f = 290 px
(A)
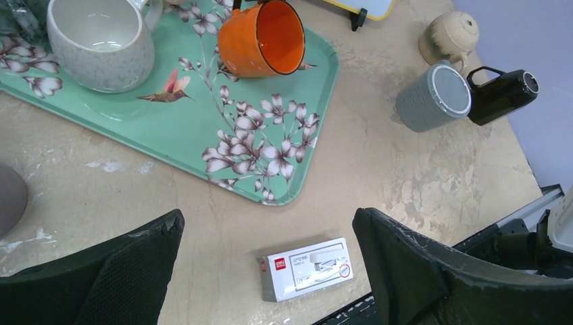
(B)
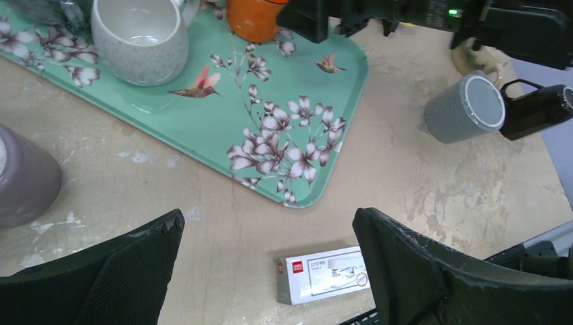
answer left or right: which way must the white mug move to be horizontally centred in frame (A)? right
